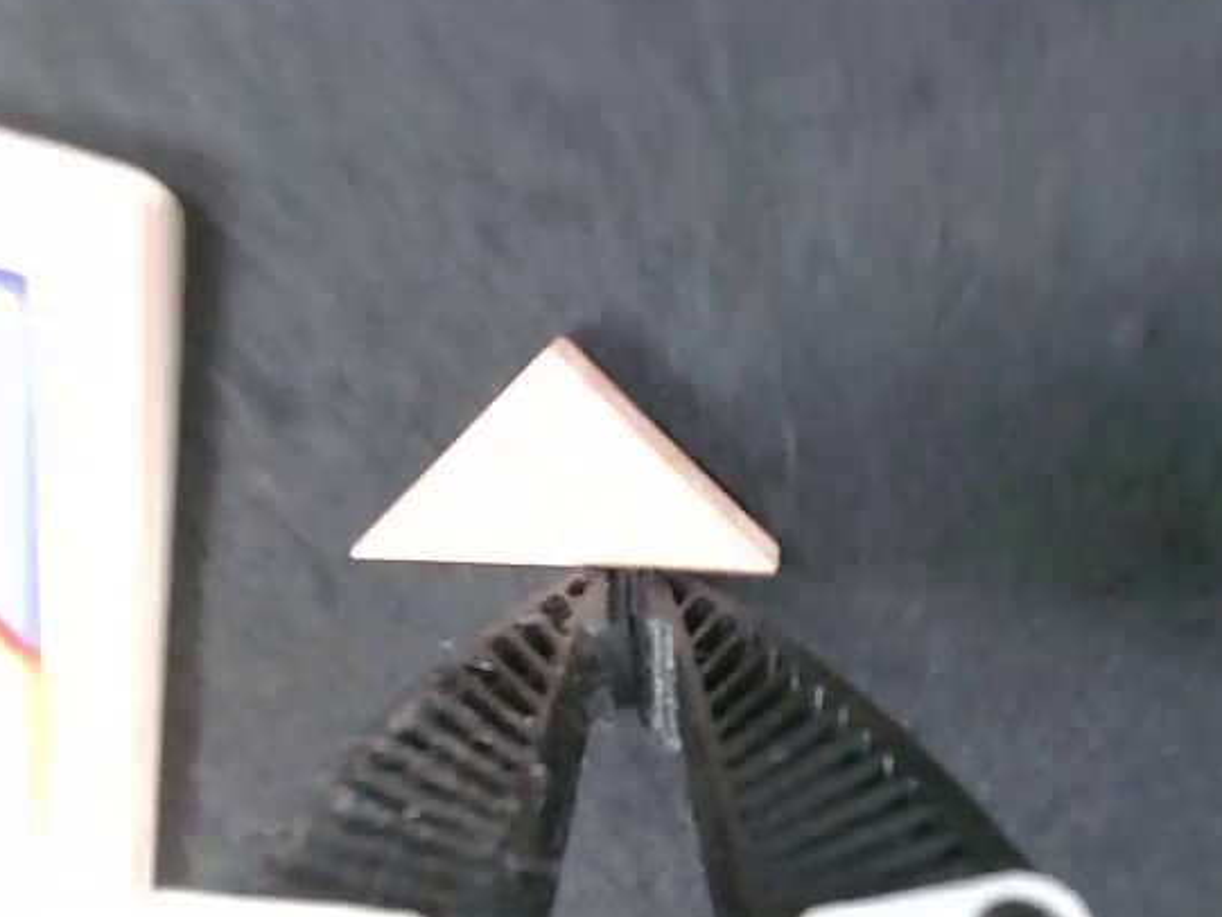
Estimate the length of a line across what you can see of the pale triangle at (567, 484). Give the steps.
Actual size ≈ 2.6 cm
Endpoints: (564, 565), (573, 342)
Size in pixels = √((573 - 564)² + (565 - 342)²) = 223 px
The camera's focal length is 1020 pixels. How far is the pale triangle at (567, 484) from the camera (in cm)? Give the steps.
Depth = focal length × actual size / size in pixels = 1020 × 2.6 / 223 = 11.9 cm
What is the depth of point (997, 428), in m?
0.11
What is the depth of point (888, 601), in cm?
12.5
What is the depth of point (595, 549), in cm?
11.7
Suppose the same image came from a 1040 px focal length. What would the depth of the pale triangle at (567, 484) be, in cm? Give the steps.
Depth = focal length × actual size / size in pixels = 1040 × 2.6 / 223 = 12.1 cm
